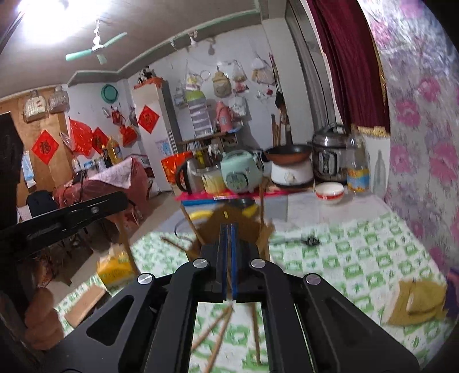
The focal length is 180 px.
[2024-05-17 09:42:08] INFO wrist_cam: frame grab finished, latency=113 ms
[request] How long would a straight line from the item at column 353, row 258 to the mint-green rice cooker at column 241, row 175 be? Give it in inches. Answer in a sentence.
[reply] Measured in 3D, the distance from the item at column 353, row 258 to the mint-green rice cooker at column 241, row 175 is 25.3 inches.
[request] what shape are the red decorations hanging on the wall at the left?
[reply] diamond-shaped
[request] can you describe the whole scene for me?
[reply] it's a cluttered home kitchen area, with pots and appliances lined up on a counter and bags and other bits hanging on the walls. a table in front has a leafy patterned cover with an open cardboard box on it. black gripper parts show at the left and bottom edges.
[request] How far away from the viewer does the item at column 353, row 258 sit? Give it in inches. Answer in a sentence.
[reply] The camera is separated from the item at column 353, row 258 by 12.3 inches.
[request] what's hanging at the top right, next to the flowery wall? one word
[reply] curtain
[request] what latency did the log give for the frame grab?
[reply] 113 ms
